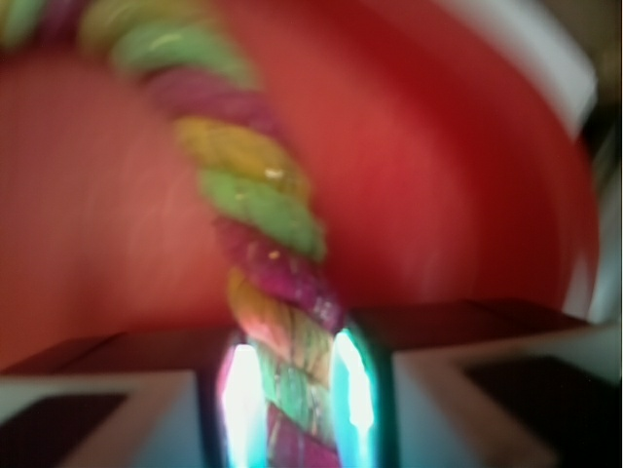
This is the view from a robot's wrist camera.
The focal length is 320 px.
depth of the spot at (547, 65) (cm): 8.5
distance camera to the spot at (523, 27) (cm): 8.4
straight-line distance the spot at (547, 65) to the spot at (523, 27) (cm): 1.3
